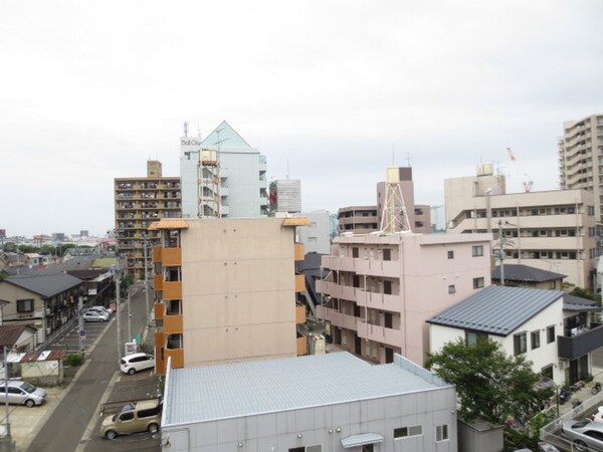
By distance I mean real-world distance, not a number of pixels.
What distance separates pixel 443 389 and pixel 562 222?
43.3 metres

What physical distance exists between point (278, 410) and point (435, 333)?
13715 millimetres

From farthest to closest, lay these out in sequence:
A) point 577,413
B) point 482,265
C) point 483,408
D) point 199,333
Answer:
point 482,265 → point 199,333 → point 577,413 → point 483,408

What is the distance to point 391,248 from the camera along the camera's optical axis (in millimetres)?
29766

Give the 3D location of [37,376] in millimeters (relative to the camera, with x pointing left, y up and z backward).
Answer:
(17577, -10010, -27766)

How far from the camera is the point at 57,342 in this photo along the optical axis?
39.6 metres

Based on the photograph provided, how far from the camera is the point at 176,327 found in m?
24.7

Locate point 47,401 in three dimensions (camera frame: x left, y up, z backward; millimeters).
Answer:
(15585, -10770, -25594)

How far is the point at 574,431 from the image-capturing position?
18234 mm

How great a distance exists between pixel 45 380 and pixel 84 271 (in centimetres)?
3747

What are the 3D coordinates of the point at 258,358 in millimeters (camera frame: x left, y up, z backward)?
(2622, -8111, -25578)

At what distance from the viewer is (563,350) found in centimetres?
2464

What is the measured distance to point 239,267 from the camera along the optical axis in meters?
25.6

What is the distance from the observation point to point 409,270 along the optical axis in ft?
91.7

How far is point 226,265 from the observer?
2544 centimetres

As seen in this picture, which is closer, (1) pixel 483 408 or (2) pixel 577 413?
(1) pixel 483 408

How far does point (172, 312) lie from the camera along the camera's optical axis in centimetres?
2605

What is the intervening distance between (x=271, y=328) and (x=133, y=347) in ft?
48.2

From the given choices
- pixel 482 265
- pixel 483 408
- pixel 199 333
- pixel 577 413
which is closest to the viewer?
pixel 483 408

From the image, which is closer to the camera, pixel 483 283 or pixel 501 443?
pixel 501 443

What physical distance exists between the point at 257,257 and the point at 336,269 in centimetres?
1198

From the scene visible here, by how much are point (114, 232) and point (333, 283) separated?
25.8 m
